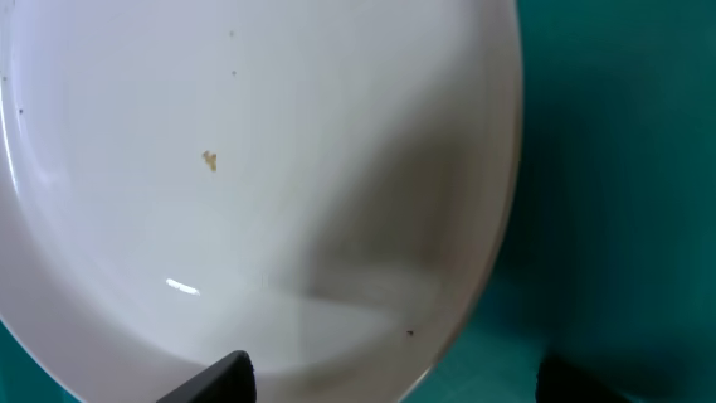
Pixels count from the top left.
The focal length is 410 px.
- Along the gripper's pointing direction, would the plate at (x=246, y=189) lie beyond a 3 inches advance? True or false?
- false
- From the wrist camera view, is the plate at (x=246, y=189) on the gripper's left side? True or false?
- true
- up or down in the picture so the gripper points at the plate at (x=246, y=189)
- I'd say up.
